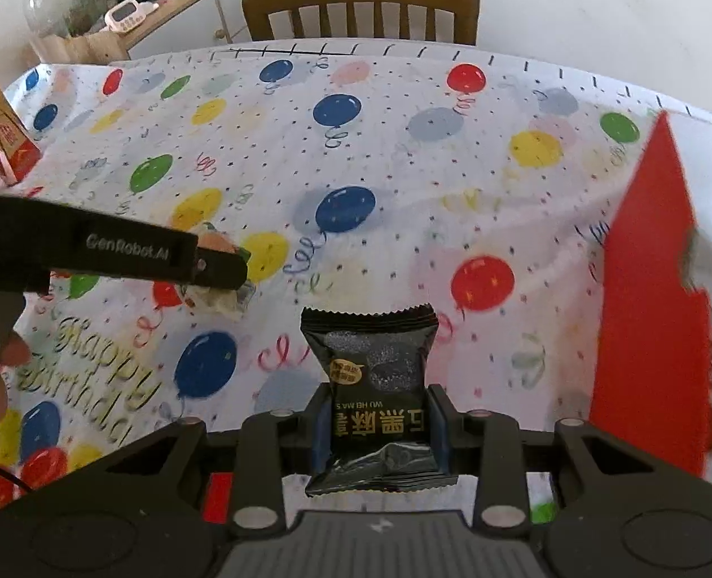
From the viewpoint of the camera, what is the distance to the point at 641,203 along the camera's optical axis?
17.8 cm

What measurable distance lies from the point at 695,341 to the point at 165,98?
541 millimetres

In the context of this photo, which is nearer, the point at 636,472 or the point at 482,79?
the point at 636,472

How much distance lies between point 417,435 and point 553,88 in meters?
0.375

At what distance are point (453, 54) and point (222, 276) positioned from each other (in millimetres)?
374

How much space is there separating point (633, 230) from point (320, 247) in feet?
0.619

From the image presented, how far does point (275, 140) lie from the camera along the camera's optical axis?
1.143ft

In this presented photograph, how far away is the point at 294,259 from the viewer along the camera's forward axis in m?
0.269

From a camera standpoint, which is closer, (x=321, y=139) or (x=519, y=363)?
(x=519, y=363)

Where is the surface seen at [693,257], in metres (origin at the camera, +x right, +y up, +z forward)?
(0.124, 0.012, 0.118)

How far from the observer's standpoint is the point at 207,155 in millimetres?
353

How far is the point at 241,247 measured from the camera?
281 millimetres

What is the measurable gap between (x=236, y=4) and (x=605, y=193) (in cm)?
92.7

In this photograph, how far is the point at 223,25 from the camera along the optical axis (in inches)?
30.93

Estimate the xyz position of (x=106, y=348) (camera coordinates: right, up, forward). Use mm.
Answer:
(-172, -40, 251)

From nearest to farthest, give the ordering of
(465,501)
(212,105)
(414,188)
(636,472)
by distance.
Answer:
1. (636,472)
2. (465,501)
3. (414,188)
4. (212,105)

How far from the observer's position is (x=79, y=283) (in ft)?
0.946

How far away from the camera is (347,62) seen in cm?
41.2

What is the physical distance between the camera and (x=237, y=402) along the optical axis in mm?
220

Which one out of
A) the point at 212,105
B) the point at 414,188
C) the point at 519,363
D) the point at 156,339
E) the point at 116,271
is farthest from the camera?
the point at 212,105

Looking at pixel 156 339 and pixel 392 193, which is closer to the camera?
pixel 156 339

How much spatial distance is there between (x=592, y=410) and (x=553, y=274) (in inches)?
3.44

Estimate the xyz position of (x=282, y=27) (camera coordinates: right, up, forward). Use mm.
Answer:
(-157, 534, 734)
